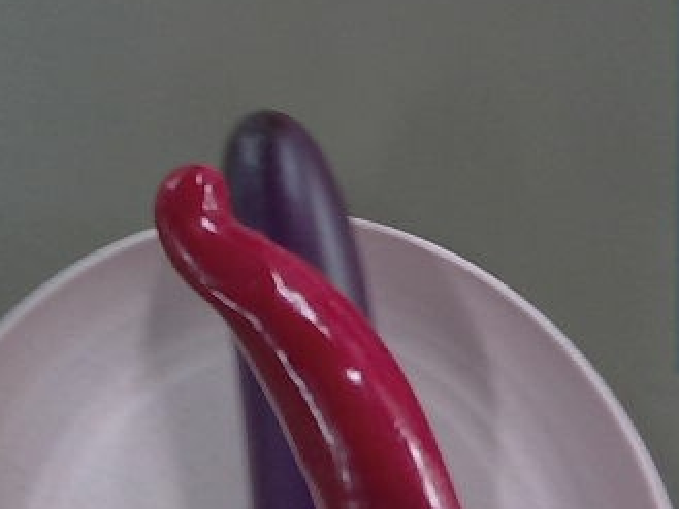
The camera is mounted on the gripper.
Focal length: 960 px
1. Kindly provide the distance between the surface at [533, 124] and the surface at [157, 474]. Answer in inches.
6.7 inches.
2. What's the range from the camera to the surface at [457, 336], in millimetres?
289 millimetres.
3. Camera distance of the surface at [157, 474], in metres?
0.294 metres.
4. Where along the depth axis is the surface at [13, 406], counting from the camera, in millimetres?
292 millimetres.
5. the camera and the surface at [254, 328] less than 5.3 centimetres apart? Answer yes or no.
No.
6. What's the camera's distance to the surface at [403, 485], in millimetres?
118 millimetres.
